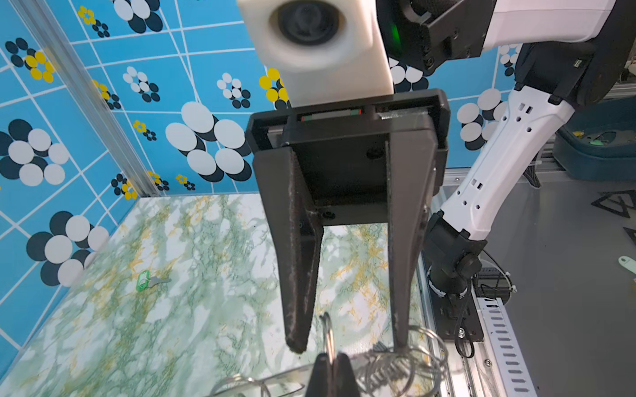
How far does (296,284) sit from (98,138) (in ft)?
2.76

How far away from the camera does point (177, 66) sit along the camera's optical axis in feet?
2.19

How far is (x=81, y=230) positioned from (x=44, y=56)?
13.61 inches

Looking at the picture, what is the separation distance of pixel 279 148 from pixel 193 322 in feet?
1.67

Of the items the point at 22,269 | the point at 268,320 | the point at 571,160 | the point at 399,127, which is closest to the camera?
the point at 399,127

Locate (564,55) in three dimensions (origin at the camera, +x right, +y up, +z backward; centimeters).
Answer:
(27.0, 14.6, -31.3)

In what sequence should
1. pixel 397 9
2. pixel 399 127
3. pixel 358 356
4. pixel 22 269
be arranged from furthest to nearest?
pixel 22 269 → pixel 358 356 → pixel 397 9 → pixel 399 127

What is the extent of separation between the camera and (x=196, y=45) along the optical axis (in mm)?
632

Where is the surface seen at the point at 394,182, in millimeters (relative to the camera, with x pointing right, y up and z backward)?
(32, 6, -120)

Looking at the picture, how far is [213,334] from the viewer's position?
528mm

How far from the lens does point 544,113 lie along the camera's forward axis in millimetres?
339

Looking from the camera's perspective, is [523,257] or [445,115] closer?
[445,115]

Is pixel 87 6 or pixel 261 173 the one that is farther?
pixel 87 6

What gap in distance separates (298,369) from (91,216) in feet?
1.99

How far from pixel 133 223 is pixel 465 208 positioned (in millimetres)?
757

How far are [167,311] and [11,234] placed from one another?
0.31 metres

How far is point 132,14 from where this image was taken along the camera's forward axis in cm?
60.5

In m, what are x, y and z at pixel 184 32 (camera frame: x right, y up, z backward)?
(-0.271, 0.318, -0.617)

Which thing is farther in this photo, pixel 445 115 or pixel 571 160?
pixel 571 160

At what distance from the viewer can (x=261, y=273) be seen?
605 millimetres

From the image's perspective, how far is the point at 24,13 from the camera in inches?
23.20

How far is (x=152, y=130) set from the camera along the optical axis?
0.78m

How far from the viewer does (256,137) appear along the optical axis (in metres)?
0.15
